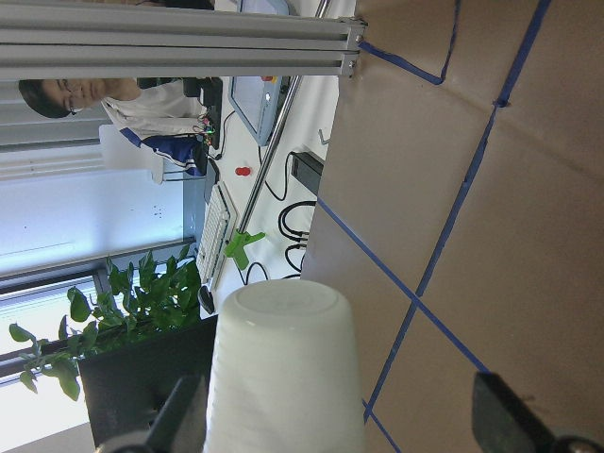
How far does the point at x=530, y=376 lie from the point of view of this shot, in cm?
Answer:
Roughly 42.5 cm.
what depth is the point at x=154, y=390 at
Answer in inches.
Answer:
Roughly 40.9 in.
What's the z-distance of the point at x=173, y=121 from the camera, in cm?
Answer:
Roughly 153.3 cm.
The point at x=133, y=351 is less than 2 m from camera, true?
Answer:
Yes.
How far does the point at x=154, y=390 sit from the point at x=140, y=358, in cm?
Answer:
Roughly 14.1 cm.
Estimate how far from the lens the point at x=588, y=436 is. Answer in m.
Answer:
Roughly 0.387 m.
